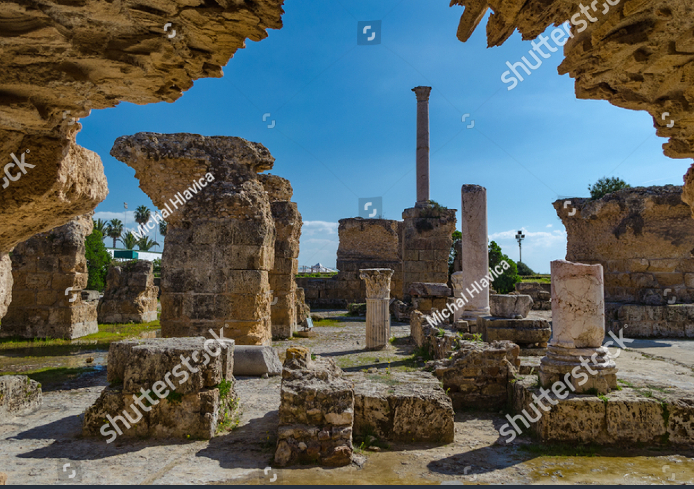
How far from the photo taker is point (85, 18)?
175cm

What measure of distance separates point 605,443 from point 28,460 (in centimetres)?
548

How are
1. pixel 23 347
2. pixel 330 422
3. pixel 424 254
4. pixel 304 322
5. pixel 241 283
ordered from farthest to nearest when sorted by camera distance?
pixel 424 254
pixel 304 322
pixel 23 347
pixel 241 283
pixel 330 422

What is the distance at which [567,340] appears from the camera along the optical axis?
583cm

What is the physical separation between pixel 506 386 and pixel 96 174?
17.9 ft

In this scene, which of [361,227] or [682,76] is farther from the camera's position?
[361,227]

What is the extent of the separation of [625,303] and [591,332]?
8.32 m

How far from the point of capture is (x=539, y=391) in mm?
5467

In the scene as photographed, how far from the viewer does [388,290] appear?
1113cm

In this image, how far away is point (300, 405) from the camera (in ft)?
15.7

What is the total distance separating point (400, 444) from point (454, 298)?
7.93 m

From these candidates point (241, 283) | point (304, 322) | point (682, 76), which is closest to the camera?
point (682, 76)

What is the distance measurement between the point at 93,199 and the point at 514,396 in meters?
5.16

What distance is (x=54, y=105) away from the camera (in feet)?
7.32

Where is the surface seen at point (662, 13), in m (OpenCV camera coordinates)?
(1.12, -0.82, 1.68)

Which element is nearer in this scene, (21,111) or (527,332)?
(21,111)

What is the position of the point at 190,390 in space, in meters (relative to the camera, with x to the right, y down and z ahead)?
(-1.61, 1.50, 5.23)

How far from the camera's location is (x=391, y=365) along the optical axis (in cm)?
871

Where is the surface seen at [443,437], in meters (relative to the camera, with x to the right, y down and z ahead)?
(1.00, 1.99, 5.13)

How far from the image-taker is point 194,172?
30.4 feet

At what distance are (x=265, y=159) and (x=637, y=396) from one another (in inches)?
289

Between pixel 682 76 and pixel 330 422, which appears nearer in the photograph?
pixel 682 76

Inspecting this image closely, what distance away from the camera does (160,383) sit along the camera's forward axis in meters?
5.23
